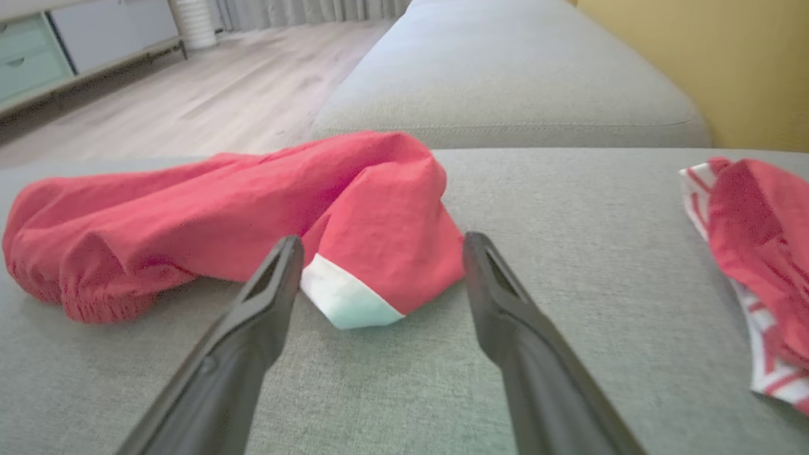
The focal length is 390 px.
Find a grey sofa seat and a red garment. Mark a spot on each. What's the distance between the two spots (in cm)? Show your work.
Grey sofa seat: pixel (9, 388), depth ≈ 19.4 cm
Red garment: pixel (115, 236), depth ≈ 18.6 cm
Gap in the image plane ≈ 10.2 cm
Depth gap = 19.4 - 18.6 = 0.8 cm
Total distance = √(gap in the image plane² + depth gap²) = √(10.2² + 0.8²) = 10.2 cm
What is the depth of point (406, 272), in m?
0.19
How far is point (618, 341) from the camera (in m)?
0.18
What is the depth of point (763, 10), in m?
0.43
